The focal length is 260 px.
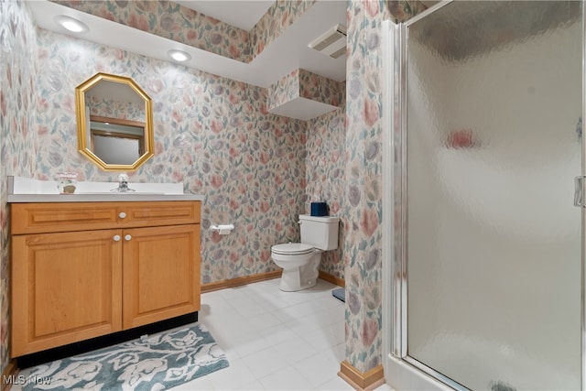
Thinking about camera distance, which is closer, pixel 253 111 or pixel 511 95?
pixel 511 95

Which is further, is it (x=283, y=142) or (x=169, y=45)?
(x=283, y=142)

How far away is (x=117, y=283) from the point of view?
162 centimetres

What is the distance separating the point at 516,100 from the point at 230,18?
220 cm

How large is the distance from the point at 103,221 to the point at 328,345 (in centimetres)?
159

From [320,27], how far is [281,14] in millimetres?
322

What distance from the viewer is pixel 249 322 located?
199 cm

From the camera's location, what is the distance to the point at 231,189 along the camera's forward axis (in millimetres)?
2746

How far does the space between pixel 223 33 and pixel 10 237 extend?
2.07 meters

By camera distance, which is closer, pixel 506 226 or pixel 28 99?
pixel 506 226

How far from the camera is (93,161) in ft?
6.79

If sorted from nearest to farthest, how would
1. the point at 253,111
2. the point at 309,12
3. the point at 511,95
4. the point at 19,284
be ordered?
the point at 511,95 → the point at 19,284 → the point at 309,12 → the point at 253,111

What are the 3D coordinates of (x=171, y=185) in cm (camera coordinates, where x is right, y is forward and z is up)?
(-109, 238, 9)

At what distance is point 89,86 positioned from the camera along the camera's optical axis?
204cm

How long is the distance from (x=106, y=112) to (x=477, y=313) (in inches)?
109

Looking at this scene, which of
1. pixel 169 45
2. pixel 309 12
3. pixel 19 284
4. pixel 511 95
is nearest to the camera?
pixel 511 95

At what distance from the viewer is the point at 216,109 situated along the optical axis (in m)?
2.64

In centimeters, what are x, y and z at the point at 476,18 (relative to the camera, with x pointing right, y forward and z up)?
(77, 111, 74)

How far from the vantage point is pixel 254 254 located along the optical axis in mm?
2898

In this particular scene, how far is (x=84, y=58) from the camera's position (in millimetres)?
2035

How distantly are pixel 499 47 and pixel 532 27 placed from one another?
104mm

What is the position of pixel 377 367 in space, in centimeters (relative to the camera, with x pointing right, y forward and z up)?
(44, 137, -89)

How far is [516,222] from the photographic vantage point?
102 centimetres
